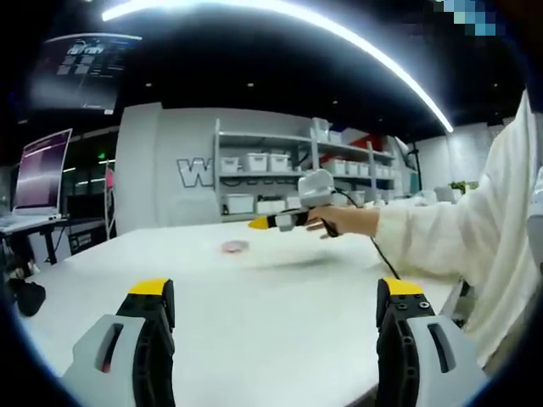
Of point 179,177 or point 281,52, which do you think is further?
point 179,177

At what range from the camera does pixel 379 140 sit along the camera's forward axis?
457.3cm

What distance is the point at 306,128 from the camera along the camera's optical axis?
11.589 ft

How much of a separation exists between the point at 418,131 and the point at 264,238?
6000mm

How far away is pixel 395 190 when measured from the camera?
3977 millimetres

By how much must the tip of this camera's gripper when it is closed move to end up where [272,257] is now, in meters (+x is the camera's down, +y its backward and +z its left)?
(0.084, -0.312, 0.001)

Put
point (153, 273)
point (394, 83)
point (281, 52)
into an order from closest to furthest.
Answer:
point (153, 273)
point (281, 52)
point (394, 83)

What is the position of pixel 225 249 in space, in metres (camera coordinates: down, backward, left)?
(0.131, -0.485, 0.137)

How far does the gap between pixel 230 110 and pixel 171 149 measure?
1.281m

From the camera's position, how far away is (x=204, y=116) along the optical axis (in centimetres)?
273.4

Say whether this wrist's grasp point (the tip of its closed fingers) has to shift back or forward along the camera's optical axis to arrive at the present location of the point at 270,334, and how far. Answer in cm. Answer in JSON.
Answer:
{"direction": "forward", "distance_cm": 3.1}

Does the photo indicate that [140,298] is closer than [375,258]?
Yes

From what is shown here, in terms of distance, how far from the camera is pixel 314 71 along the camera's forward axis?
2196 millimetres

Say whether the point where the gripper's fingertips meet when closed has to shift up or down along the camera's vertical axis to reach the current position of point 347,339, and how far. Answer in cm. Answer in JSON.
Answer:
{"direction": "down", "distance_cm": 8.5}

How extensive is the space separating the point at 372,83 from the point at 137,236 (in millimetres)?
3686

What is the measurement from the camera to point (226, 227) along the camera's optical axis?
1.026m

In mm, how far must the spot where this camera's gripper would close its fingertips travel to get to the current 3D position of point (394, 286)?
87

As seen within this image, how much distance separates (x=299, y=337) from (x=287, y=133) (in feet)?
12.029

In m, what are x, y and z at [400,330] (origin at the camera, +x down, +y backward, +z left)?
(0.052, -0.046, -0.052)

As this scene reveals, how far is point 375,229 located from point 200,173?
2779 mm

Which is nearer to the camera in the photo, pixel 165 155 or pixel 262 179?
pixel 165 155

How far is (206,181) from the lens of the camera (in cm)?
271.8

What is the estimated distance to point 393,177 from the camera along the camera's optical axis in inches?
153.03

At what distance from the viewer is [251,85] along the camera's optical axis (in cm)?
241.9

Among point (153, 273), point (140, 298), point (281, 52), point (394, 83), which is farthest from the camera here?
point (394, 83)

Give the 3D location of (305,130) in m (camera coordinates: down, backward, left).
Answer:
(-1.539, -3.572, -0.672)

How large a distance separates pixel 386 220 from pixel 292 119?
373.6 centimetres
